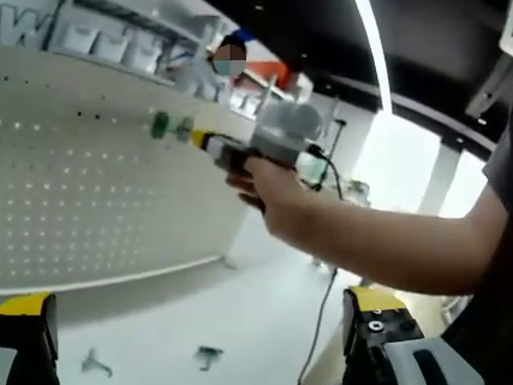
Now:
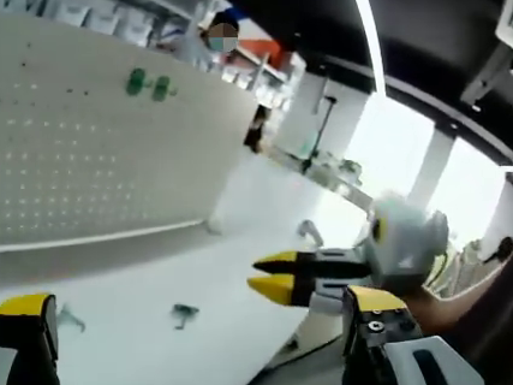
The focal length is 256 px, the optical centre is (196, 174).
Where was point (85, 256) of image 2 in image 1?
[103, 297]
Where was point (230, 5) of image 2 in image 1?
[237, 27]
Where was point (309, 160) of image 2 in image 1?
[319, 184]
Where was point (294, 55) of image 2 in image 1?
[301, 76]
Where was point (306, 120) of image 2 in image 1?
hidden
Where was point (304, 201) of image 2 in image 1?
hidden
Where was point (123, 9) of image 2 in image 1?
[132, 31]
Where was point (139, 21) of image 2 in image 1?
[149, 43]
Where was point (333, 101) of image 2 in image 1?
[343, 124]
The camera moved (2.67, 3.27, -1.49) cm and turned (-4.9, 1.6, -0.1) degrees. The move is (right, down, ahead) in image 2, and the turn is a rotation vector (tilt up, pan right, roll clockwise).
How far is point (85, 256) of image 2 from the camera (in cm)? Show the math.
Match in image 1: (103, 297)
Lens distortion: too large to triangulate
Depth by eye ≈ 42.4 cm
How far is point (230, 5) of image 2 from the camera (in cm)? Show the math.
Match in image 1: (237, 27)
Lens distortion: too large to triangulate
Depth by eye ≈ 330.2 cm
